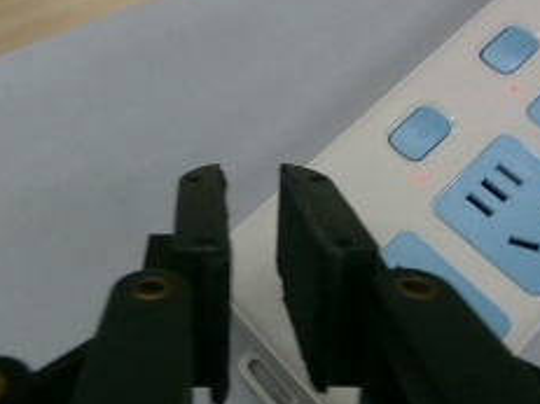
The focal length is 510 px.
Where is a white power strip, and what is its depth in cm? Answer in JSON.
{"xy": [503, 164], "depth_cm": 14.0}
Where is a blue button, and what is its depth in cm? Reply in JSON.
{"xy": [510, 50], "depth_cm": 15.4}
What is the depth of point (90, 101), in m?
0.199
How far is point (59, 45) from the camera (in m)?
0.212
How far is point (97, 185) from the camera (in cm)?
18.3
